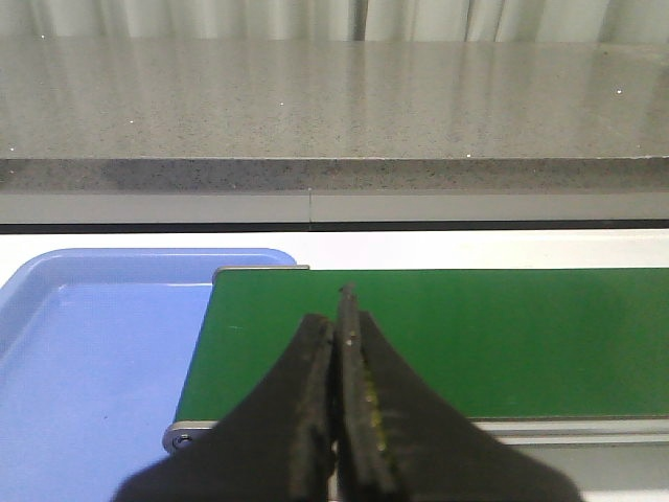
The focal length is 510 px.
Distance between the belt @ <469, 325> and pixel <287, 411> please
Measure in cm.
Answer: I'd say 31.5 cm.
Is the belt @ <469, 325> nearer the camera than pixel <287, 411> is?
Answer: No.
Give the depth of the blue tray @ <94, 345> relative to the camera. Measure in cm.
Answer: I'd say 44.1 cm.
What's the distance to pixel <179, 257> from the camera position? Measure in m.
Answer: About 0.502 m.
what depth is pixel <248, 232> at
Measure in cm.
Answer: Estimated at 60.0 cm.
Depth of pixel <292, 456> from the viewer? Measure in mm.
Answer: It's 64 mm away.
